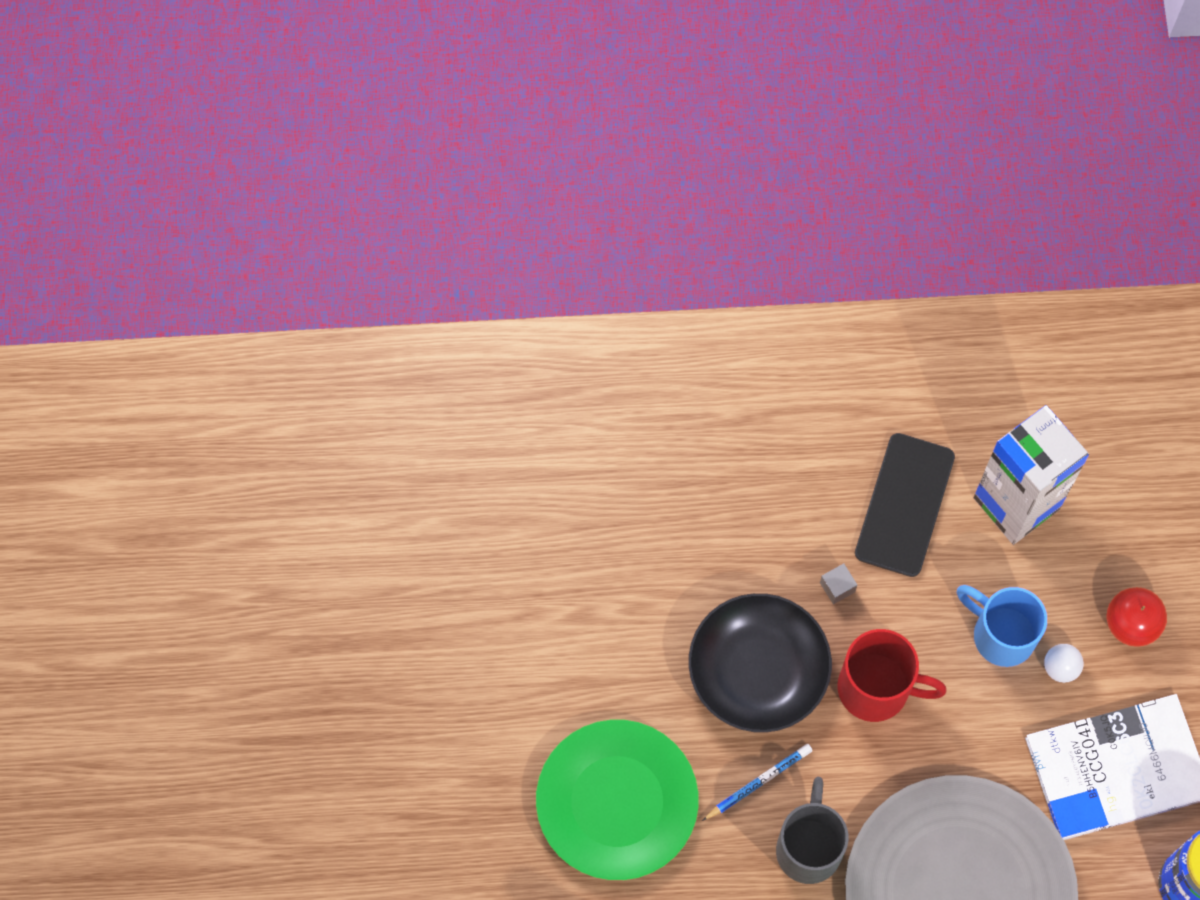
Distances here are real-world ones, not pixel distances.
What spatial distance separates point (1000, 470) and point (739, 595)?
0.330 m

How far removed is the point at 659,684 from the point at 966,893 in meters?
0.407

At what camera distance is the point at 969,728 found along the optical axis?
2860 mm

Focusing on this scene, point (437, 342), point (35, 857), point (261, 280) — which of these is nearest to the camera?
point (35, 857)

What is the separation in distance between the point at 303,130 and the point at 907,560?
4.615 ft

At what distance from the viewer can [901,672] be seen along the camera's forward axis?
2.878 metres

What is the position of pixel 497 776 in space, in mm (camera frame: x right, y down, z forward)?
(-113, 361, 2844)

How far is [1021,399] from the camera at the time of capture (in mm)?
2989

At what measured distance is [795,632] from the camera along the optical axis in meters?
2.885

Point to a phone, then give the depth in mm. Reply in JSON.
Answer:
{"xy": [904, 505], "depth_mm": 2938}

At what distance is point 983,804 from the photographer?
2.819 meters

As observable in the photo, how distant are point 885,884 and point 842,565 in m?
0.358

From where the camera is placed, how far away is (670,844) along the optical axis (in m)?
2.805

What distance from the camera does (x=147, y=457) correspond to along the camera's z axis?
2.969 metres

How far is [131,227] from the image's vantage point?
3.849 metres

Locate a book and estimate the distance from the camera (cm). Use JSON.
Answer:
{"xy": [1117, 767], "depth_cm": 283.1}

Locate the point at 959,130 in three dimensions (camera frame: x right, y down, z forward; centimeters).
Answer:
(54.5, -48.4, 389.7)

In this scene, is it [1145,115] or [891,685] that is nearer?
[891,685]

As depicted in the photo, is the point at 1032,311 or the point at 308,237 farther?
the point at 308,237
